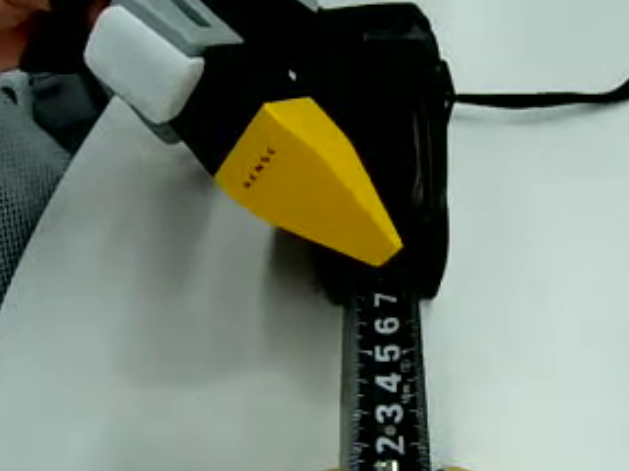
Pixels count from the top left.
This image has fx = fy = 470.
Depth to pixel column 112, row 187, please. Answer in a sentence.
=> I'd estimate 24.9 cm.
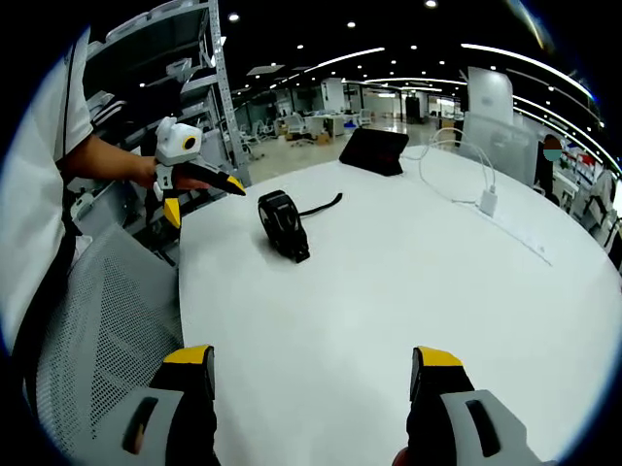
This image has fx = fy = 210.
Depth to pixel column 261, row 236, please. Answer in a sentence.
=> I'd estimate 36.1 cm.
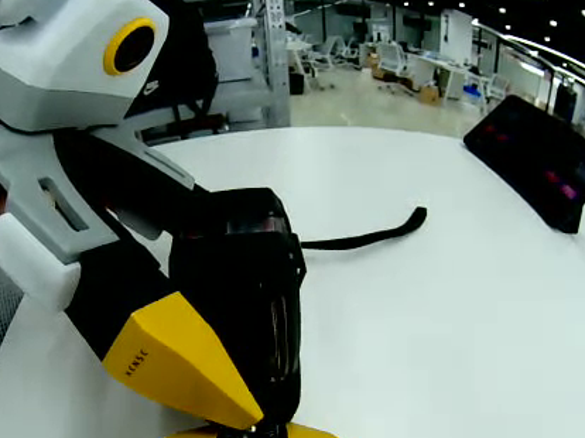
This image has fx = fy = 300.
Depth to pixel column 36, row 358, please. Answer in a sentence.
=> I'd estimate 13.0 cm.
